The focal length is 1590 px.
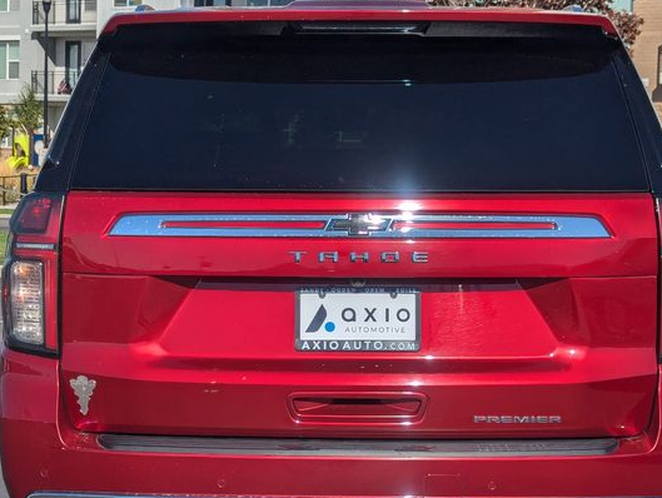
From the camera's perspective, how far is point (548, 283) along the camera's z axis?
441 centimetres

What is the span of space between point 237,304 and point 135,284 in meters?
0.29

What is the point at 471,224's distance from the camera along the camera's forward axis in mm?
4377

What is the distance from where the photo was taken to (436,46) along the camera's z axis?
4.69 metres

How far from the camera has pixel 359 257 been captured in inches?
172

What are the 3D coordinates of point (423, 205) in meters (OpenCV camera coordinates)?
(0.25, -0.12, 4.38)

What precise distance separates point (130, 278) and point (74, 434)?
0.47 meters

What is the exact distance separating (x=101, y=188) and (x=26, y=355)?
0.53 meters

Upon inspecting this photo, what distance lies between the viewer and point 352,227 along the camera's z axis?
437 cm

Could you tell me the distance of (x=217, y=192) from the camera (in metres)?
4.43

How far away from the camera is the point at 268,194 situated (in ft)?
14.5

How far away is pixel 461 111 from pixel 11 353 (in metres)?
1.47

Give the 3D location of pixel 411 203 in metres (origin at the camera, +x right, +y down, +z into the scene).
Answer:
(0.22, -0.13, 4.39)

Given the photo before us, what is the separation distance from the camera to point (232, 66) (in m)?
4.71

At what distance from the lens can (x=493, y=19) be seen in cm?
462

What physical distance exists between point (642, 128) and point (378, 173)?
2.61 ft

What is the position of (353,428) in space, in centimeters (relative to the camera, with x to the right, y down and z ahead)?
(6, 49, 435)

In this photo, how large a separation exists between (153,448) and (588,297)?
127cm
